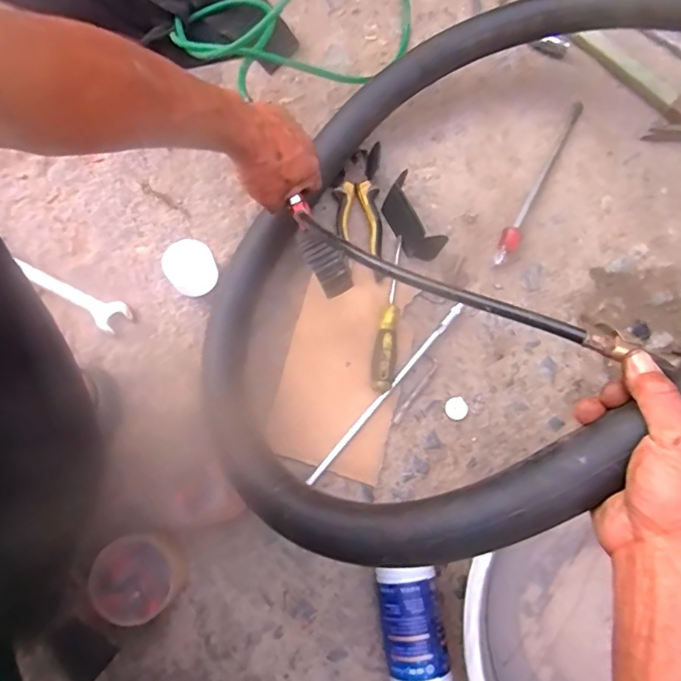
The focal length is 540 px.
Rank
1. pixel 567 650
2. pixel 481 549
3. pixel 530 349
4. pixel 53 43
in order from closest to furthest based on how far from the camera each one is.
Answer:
pixel 53 43 < pixel 481 549 < pixel 567 650 < pixel 530 349

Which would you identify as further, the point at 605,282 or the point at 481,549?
the point at 605,282

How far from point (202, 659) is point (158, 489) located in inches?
7.18

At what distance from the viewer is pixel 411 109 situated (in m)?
0.761

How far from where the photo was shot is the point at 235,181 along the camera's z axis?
71.8cm

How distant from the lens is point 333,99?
2.523ft

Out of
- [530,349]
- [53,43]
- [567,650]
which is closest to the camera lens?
[53,43]

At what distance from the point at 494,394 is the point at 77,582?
1.701 ft

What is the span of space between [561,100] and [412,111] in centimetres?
20.7

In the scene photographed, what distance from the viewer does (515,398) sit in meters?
0.653

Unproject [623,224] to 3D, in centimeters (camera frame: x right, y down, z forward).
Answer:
(36.9, -15.1, 70.3)

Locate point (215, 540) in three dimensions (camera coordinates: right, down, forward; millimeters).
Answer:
(-142, 227, 612)

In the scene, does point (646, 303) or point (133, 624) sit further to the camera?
point (646, 303)

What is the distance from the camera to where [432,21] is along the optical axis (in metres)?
0.789

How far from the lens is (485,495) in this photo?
0.384 metres

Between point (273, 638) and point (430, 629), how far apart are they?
17.0cm

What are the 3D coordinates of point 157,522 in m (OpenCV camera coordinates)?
(-0.206, 0.204, 0.606)

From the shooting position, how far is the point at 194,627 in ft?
1.907

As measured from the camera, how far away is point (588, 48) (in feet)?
2.522

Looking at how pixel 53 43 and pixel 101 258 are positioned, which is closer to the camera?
pixel 53 43

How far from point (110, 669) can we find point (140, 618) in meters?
0.055

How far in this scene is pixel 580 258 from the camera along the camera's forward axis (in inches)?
26.91

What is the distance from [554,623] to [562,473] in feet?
1.027
